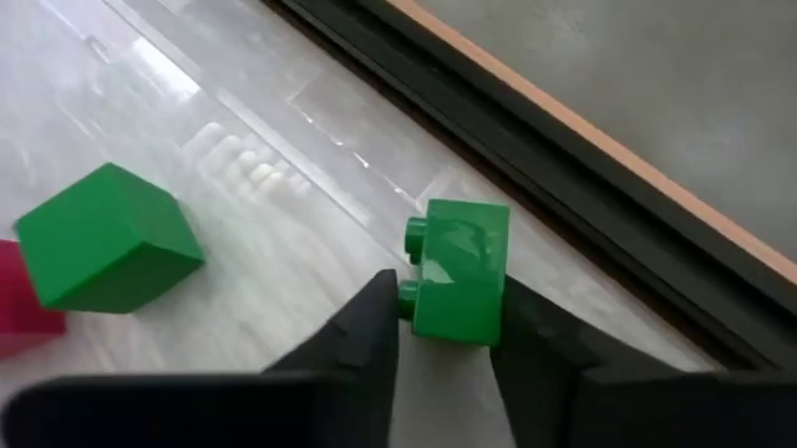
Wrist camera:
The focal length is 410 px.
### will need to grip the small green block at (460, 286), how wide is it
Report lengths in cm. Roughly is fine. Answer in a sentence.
The span of the small green block at (460, 286) from edge to edge is 2 centimetres.

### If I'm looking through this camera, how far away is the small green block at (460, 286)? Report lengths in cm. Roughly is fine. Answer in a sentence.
From where the picture was taken, the small green block at (460, 286) is about 9 centimetres away.

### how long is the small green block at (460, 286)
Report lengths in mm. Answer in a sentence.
The true length of the small green block at (460, 286), not its pixel size, is 33 millimetres.

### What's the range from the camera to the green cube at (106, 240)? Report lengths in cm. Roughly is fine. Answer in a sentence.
Looking through the camera, the green cube at (106, 240) is about 11 centimetres away.

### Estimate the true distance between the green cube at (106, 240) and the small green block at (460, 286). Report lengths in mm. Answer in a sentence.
The estimated distance from the small green block at (460, 286) to the green cube at (106, 240) is 100 millimetres.

